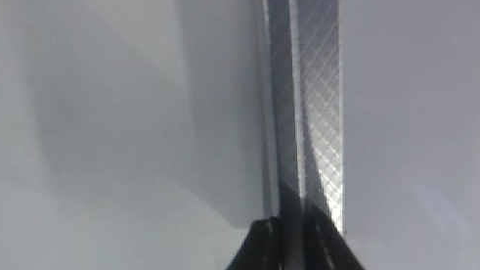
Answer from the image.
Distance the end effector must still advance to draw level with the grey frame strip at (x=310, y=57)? 0.7cm
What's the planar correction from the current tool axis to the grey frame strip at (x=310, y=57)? right: 0.4cm; up: 4.9cm
